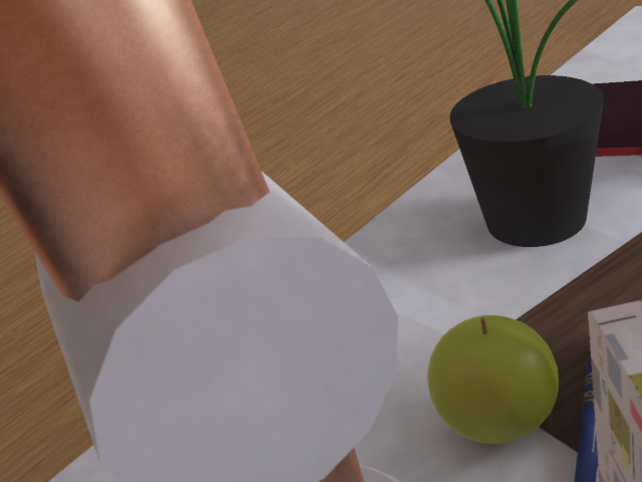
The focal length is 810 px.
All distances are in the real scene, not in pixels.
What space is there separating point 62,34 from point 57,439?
58.58 inches

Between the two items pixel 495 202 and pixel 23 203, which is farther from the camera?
pixel 495 202

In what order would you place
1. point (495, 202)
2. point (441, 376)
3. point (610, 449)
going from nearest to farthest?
point (610, 449)
point (441, 376)
point (495, 202)

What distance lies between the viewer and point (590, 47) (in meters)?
0.92

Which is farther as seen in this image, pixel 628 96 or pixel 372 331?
pixel 628 96

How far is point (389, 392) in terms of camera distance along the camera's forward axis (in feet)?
1.73

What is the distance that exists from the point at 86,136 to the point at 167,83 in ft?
0.09

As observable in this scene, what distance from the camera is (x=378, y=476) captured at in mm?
425

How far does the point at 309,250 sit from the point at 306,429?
68 mm

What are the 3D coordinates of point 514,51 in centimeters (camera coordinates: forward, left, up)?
(58.1, -13.8, 13.5)

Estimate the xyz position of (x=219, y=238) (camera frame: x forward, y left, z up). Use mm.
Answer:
(240, 30, 1)

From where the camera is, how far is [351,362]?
0.898 feet

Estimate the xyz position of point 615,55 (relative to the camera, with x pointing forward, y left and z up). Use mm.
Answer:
(888, -321, 202)

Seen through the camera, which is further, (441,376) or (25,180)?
(441,376)

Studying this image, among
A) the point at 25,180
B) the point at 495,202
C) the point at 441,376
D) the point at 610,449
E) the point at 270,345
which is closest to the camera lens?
the point at 25,180

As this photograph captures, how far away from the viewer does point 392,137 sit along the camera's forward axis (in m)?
2.35

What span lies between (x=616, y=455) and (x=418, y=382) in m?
0.22

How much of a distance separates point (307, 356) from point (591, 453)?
241 mm

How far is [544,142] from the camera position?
559mm

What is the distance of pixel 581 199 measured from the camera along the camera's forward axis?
607 mm

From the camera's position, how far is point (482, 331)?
45.1cm

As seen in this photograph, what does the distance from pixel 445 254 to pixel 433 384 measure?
0.665ft

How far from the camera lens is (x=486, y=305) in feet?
1.90
